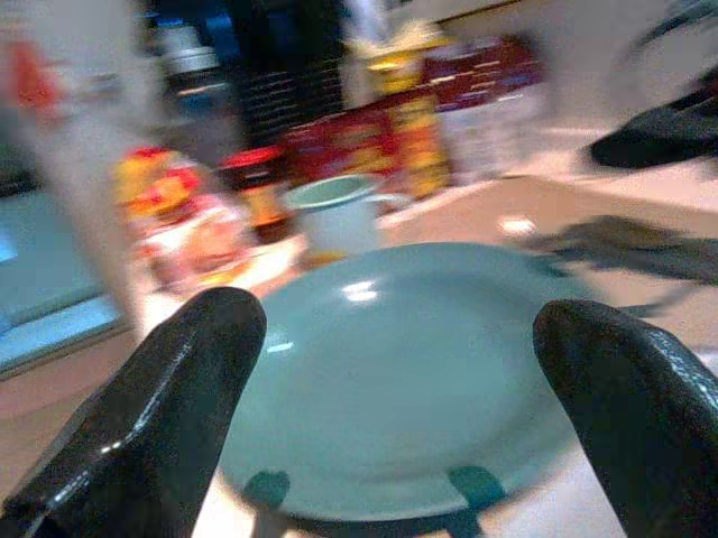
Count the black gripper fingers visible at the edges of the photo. There are two black gripper fingers.
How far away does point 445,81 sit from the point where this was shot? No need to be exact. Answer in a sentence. It's about 21 inches away.
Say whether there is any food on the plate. No, the plate is empty.
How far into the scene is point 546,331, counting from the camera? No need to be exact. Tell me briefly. 4 inches.
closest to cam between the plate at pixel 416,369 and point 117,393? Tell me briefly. Point 117,393, it seems.
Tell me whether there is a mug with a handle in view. Yes, there is a mug with a handle behind the plate.
